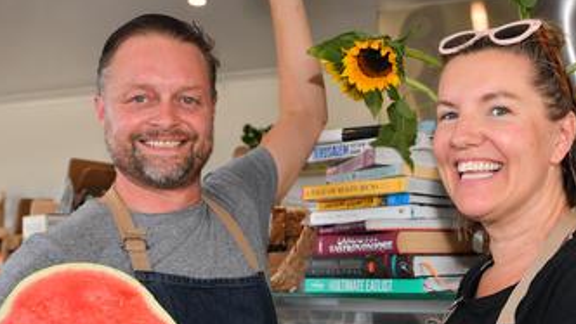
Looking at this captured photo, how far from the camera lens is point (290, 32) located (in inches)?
90.5

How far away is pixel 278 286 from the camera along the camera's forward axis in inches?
92.3

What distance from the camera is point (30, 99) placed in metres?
8.84

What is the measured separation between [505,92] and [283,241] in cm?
142

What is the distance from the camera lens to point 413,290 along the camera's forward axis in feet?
6.57

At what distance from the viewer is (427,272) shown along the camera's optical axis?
203 cm

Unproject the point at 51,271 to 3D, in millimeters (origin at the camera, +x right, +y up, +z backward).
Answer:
(-346, -161, -1185)

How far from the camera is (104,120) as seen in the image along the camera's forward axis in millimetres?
1980

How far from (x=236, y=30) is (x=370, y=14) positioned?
1.10 m

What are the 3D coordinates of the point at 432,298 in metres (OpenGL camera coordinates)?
(0.36, -0.34, -1.97)

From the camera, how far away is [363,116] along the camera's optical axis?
22.0ft

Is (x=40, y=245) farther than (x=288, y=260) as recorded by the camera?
No

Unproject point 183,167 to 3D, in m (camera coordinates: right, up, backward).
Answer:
(-0.24, -0.01, -1.87)

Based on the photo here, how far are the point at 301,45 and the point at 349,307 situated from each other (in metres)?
0.76

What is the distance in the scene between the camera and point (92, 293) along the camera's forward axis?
1.16 m

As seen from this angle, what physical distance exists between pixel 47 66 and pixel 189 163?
6014 millimetres

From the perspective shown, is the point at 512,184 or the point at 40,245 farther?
the point at 40,245

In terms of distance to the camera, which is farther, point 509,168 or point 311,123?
point 311,123

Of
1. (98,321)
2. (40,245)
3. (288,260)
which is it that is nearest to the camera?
(98,321)

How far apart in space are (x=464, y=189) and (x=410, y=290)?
620 mm

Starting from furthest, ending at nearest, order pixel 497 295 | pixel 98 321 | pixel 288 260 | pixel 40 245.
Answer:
pixel 288 260 → pixel 40 245 → pixel 497 295 → pixel 98 321

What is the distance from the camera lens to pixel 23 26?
623 centimetres

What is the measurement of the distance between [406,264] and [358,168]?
1.09 ft
